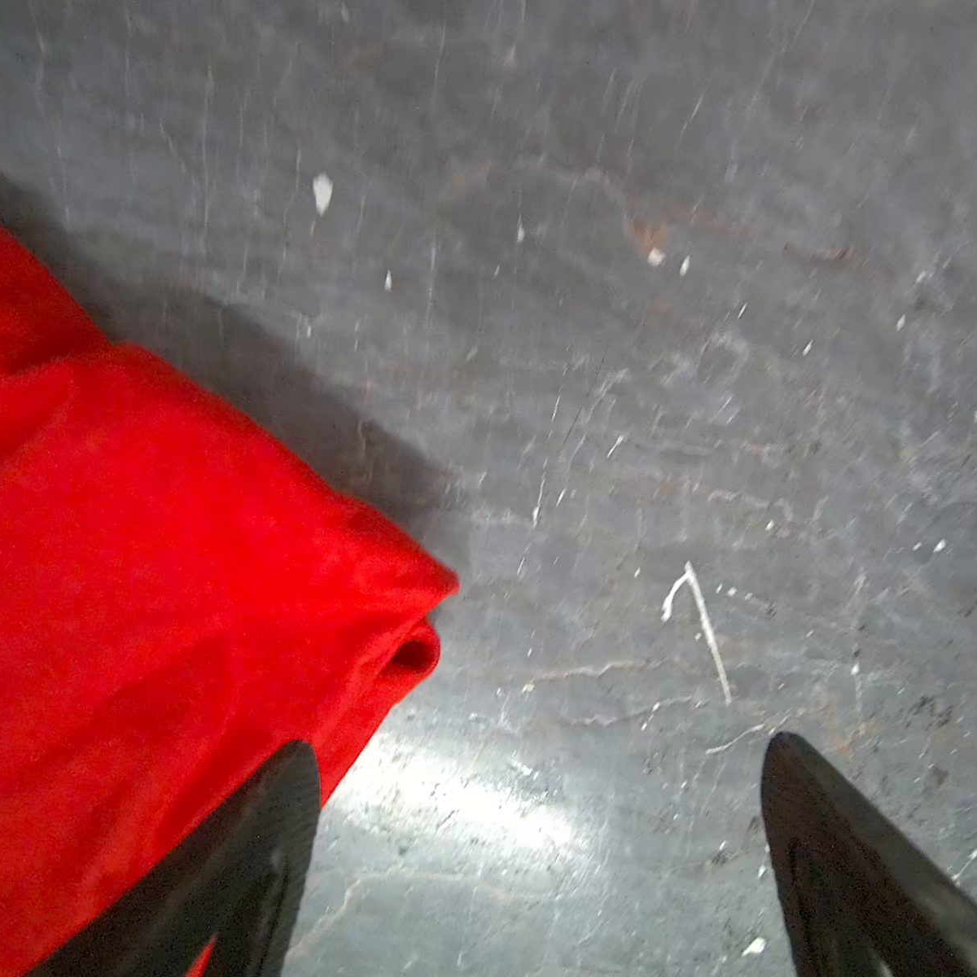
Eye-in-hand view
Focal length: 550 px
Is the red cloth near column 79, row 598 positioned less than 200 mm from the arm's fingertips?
Yep.
